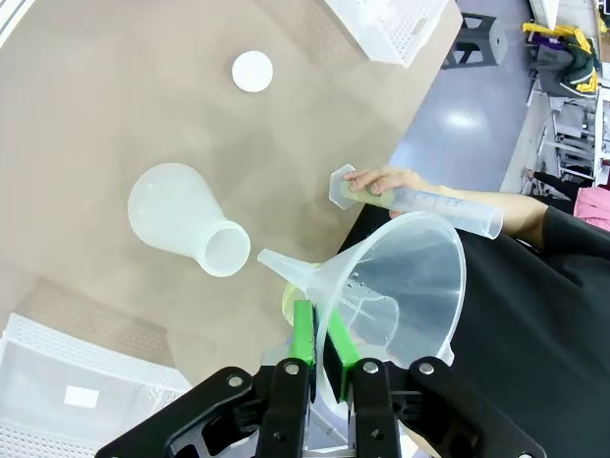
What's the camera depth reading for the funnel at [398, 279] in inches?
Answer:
7.2 inches
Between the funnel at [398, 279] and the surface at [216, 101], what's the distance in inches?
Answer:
13.2 inches
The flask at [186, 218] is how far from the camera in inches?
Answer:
12.1 inches
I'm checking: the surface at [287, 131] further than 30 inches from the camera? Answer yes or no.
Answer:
No
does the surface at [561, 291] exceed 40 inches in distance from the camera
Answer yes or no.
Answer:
No
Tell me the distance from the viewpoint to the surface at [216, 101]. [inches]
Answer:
16.3 inches
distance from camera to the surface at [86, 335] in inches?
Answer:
15.1 inches
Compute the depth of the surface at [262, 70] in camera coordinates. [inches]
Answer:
16.9 inches
